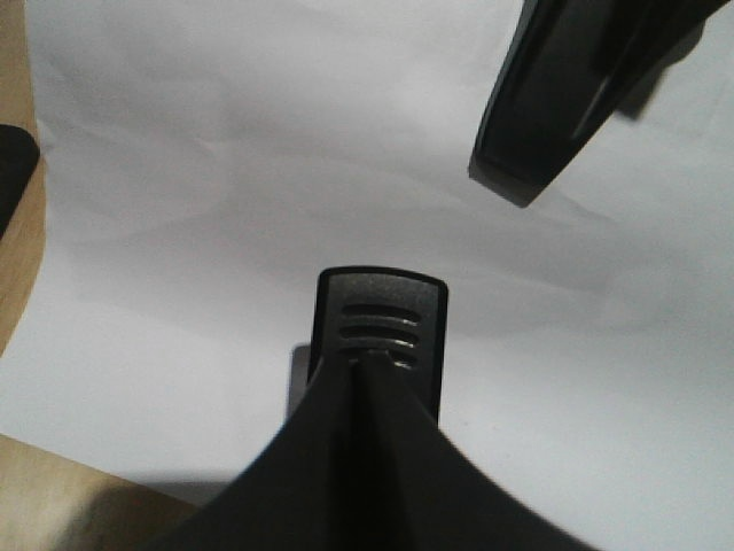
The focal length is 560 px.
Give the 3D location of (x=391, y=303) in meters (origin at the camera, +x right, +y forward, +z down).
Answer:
(0.009, 0.135, 0.012)

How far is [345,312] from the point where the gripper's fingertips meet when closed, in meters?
0.02

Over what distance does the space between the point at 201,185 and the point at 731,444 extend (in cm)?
22.2

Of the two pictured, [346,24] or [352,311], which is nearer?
[352,311]

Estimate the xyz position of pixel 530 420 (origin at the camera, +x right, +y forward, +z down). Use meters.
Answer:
(0.065, 0.208, 0.061)

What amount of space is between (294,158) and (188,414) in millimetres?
109

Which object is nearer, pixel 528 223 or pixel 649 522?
pixel 649 522

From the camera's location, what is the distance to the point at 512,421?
0.21 metres

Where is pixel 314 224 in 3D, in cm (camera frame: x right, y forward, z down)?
(-1.5, 23.1, -1.2)

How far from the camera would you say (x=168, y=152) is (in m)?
0.24

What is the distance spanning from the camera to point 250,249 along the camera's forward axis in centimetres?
22.5

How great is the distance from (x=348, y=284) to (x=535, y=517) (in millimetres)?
89

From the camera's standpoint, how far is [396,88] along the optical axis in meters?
0.25

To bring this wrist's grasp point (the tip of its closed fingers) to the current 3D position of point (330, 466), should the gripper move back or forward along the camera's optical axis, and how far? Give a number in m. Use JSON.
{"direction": "back", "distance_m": 0.045}

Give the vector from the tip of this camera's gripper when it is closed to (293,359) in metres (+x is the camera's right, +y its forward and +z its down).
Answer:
(-0.022, 0.089, 0.009)

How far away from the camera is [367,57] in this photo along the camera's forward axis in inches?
9.83

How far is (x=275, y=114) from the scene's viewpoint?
0.24m

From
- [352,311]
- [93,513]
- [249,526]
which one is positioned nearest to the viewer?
[249,526]

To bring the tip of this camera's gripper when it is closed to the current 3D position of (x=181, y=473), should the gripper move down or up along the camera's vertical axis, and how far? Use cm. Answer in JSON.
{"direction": "down", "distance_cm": 4.5}

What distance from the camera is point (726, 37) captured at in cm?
23.6

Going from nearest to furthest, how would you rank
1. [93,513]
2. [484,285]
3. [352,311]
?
[352,311]
[93,513]
[484,285]

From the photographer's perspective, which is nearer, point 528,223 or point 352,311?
point 352,311

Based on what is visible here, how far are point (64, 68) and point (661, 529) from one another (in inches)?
11.45

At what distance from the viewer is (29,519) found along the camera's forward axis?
18.8 cm

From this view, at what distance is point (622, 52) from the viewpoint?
144 millimetres

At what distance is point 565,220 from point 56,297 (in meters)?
0.20

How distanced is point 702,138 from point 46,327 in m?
0.27
